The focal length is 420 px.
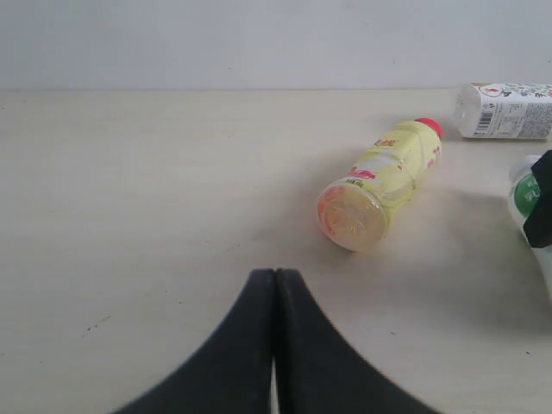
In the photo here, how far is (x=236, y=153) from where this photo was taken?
50.7 centimetres

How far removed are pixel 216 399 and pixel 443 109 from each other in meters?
0.634

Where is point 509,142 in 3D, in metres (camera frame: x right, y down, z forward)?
(0.297, -0.057, 0.543)

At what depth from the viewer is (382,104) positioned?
2.076 feet

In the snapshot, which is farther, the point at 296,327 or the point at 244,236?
the point at 244,236

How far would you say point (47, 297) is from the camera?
32.6 cm

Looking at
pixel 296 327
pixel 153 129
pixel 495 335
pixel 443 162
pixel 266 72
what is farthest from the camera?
pixel 266 72

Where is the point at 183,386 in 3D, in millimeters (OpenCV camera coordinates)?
(-14, 30, 64)

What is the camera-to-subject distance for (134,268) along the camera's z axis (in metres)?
0.351

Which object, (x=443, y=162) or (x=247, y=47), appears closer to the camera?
(x=443, y=162)

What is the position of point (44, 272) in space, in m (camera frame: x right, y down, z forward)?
(-0.186, 0.068, 0.346)

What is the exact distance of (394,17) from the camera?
2.022 ft

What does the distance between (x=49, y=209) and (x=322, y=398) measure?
16.41 inches

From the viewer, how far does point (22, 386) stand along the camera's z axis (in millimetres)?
268

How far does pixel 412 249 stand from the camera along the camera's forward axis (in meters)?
0.377

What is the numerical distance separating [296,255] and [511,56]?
0.528 metres

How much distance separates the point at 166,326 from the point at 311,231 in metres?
0.154

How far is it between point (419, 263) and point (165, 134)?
1.123 feet

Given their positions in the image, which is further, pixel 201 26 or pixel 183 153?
pixel 201 26

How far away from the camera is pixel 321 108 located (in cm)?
61.9

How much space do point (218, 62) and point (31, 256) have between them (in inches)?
15.27

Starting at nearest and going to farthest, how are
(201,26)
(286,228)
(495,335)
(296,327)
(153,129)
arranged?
(296,327), (495,335), (286,228), (153,129), (201,26)

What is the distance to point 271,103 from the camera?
0.626 meters
